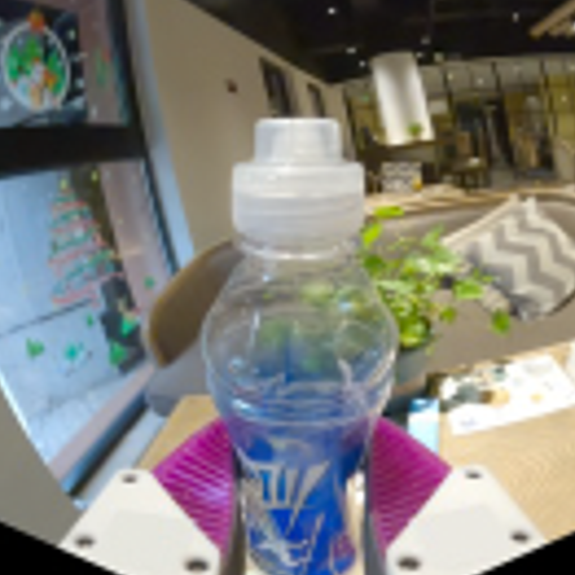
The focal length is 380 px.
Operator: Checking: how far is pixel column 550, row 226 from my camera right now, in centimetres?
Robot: 115.7 cm
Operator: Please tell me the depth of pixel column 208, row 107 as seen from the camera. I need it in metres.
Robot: 2.202 m
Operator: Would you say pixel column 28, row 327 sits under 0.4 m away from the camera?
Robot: no
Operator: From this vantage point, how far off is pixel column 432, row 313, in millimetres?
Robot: 538 mm
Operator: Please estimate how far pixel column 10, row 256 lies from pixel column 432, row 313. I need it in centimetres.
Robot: 116.3 cm
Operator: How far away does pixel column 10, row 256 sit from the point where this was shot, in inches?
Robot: 37.8 in
